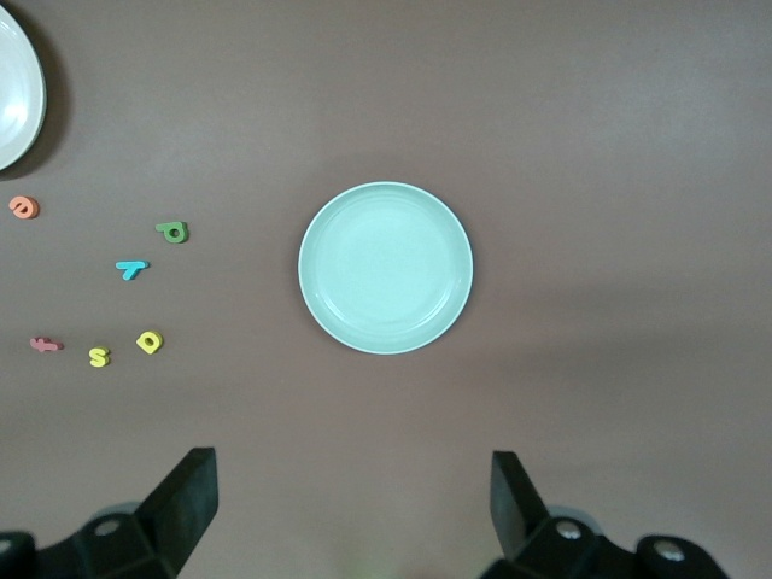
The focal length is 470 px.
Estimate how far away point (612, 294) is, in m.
0.559
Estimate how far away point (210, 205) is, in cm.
54.3
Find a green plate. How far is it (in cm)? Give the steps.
Location: (384, 269)
Opposite edges: (298, 268), (473, 268)
Span in the image = 473 − 298 = 175 px
Actual span ≈ 19.9 cm
Depth = focal length × actual span ÷ span in the image = 470 × 19.9 ÷ 175 = 53.4 cm
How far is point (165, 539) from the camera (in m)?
0.116
